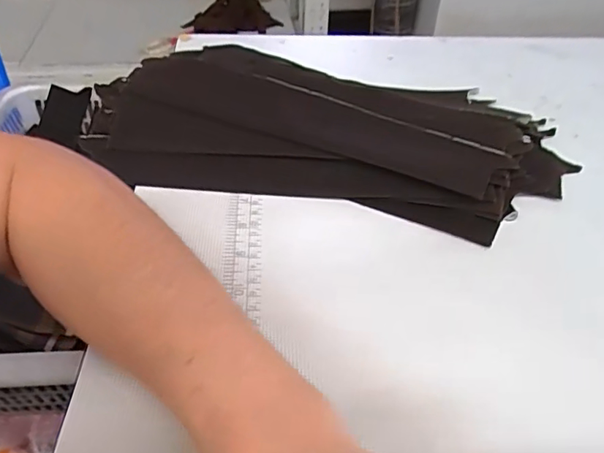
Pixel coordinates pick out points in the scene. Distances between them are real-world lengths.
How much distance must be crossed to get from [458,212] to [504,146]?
0.239 ft

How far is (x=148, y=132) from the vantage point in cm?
39.6

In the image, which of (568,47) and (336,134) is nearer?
(336,134)

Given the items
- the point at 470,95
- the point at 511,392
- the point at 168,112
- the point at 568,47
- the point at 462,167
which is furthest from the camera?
the point at 568,47

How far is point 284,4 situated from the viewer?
2151mm

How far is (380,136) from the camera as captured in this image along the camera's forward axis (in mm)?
366

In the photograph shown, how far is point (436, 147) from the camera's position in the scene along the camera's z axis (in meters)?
0.360

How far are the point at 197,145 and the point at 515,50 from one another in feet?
1.136

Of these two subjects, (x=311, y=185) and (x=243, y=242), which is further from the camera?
(x=311, y=185)

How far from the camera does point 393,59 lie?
525 millimetres

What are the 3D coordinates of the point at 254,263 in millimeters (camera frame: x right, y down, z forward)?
(-29, 22, 311)

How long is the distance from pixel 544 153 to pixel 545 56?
0.202 m

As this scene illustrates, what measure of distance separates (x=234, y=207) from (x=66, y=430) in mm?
169

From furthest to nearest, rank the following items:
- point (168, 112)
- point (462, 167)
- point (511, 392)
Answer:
point (168, 112), point (462, 167), point (511, 392)

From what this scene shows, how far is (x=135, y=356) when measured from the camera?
219mm

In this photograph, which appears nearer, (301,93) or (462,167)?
(462,167)

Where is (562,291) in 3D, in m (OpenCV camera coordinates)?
(0.154, 0.038, 0.307)

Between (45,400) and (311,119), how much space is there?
1.113ft

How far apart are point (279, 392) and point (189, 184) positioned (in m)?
0.202

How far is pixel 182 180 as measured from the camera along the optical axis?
0.361 meters

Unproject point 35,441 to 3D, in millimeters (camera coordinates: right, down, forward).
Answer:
(-416, 336, 812)

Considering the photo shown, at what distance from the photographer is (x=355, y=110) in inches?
15.24

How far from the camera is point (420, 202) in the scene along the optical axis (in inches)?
13.54
